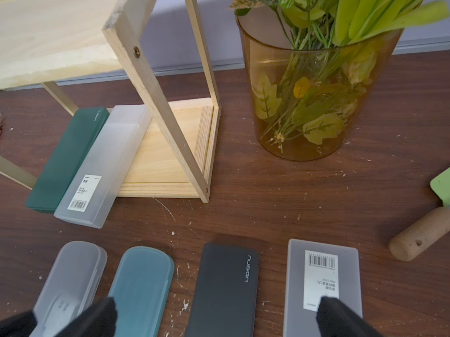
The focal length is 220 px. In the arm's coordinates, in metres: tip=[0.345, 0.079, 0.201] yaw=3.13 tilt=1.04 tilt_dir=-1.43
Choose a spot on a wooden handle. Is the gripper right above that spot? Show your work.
Wooden handle: pixel (427, 233)
Spot straight below the gripper: (244, 324)
Offset right in the image ≈ 0.192 m
Offset up in the image ≈ 0.075 m
Image right, in the arm's axes = (cos(yaw), sin(yaw)) = (cos(3.13), sin(3.13)) = (-1.000, 0.012)
Image up, in the arm's axes = (-sin(yaw), cos(yaw)) = (-0.012, -1.000)
Move = offset right × image right + offset up × image up = 0.192 × (-1.000, 0.012) + 0.075 × (-0.012, -1.000) = (-0.193, -0.073) m
Goal = tip + move = (0.345, 0.079) + (-0.193, -0.073) = (0.152, 0.006) m
Length of the move = √((-0.193)² + (-0.073)²) = 0.206 m
Lined up (within 0.02 m)? 0.206 ≥ 0.02, so no
